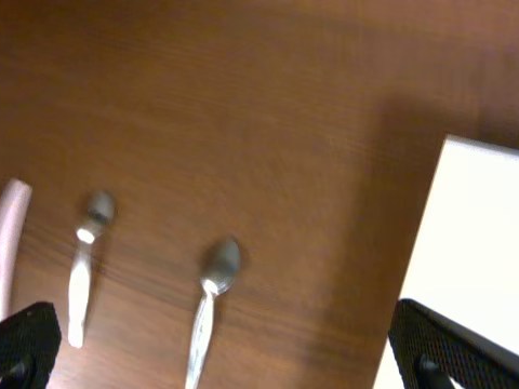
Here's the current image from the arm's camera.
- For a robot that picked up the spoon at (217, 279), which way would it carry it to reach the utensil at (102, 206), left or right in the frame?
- Left.
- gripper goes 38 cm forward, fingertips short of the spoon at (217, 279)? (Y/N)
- N.
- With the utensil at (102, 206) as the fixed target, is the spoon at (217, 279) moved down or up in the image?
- Up.
